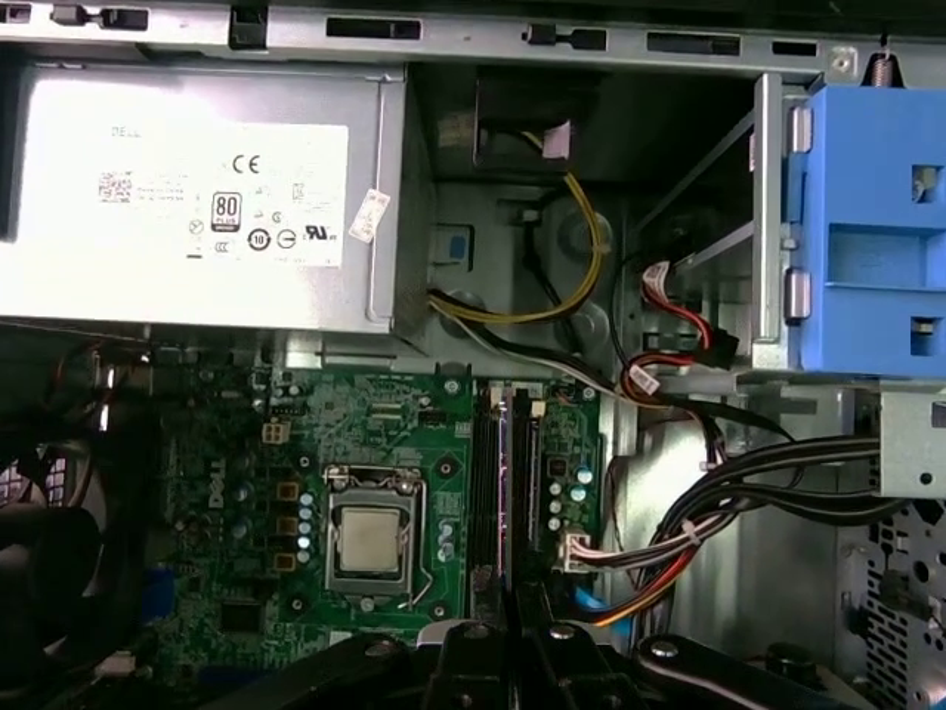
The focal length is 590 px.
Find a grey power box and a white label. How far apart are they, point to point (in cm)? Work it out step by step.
Grey power box: pixel (238, 195), depth: about 17.3 cm
White label: pixel (373, 207), depth: about 17.3 cm
Difference in the image plane: about 4.0 cm
Depth difference = 17.3 - 17.3 = 0.0 cm
Distance = sqrt(difference in the image plane^2 + depth difference^2) = sqrt(4.0^2 + 0.0^2) = 4.0 cm
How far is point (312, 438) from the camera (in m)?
0.311
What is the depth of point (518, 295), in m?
0.324
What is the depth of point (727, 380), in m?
0.184
